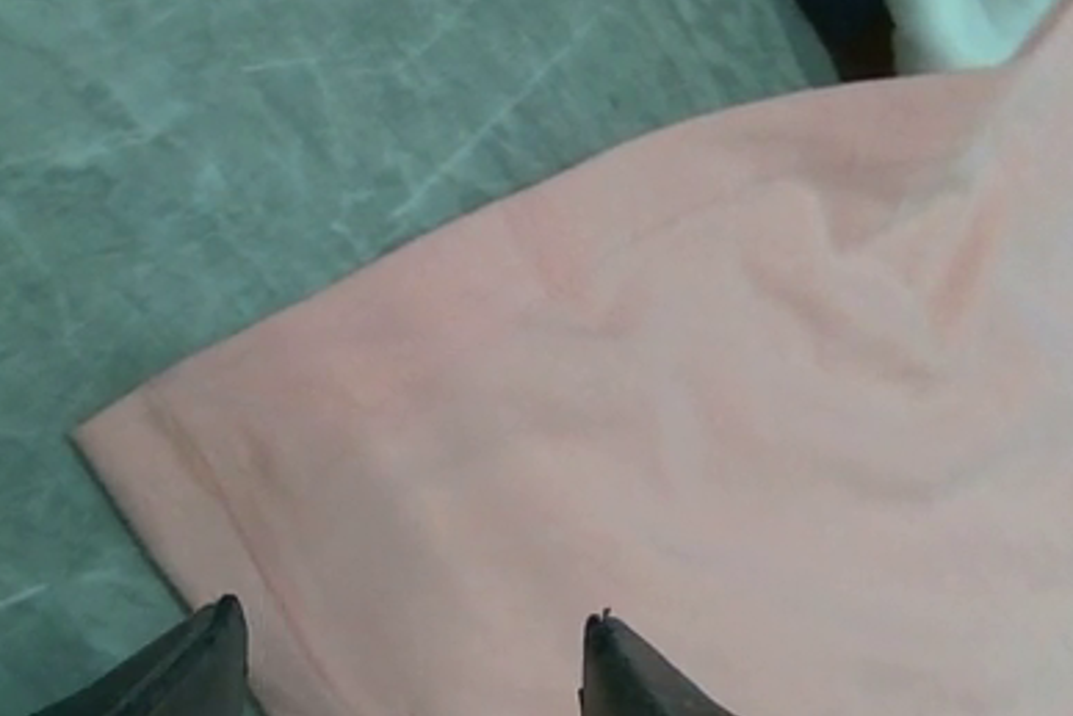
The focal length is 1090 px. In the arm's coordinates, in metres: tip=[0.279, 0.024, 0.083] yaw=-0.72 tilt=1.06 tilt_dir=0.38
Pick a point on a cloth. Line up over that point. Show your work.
Cloth: pixel (819, 382)
Spot straight below the gripper: (187, 601)
Offset right in the picture ≈ 0.194 m
Offset up in the picture ≈ 0.057 m
Picture right, in the arm's axes = (cos(yaw), sin(yaw)) = (cos(-0.72), sin(-0.72)) = (0.752, -0.659)
Picture up, in the arm's axes = (-sin(yaw), cos(yaw)) = (0.659, 0.752)
Move = offset right × picture right + offset up × picture up = 0.194 × (0.752, -0.659) + 0.057 × (0.659, 0.752) = (0.183, -0.085) m
Goal = tip + move = (0.279, 0.024) + (0.183, -0.085) = (0.462, -0.061) m
Length of the move = √(0.183² + (-0.085)²) = 0.202 m
Lined up before the move (within 0.02 m)? 0.202 ≥ 0.02, so no
